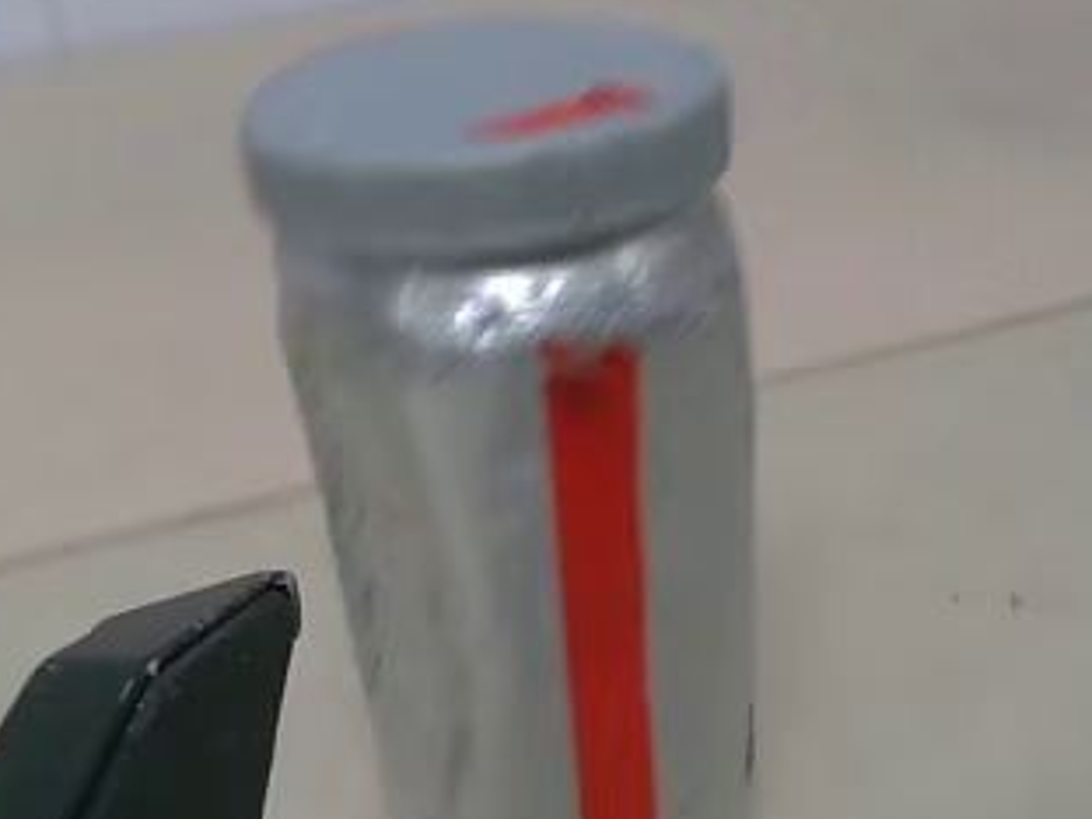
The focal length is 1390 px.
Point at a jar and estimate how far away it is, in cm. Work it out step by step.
Pixel: (537, 628)
Edges: (332, 536), (754, 452)
Apparent size = √((754 - 332)² + (536 - 452)²) = 430 px
True size ≈ 5.1 cm
Depth = focal length · true size / apparent size = 1390 · 5.1 / 430 = 16.5 cm
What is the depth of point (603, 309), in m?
0.140
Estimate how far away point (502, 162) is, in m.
0.132
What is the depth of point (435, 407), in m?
0.142
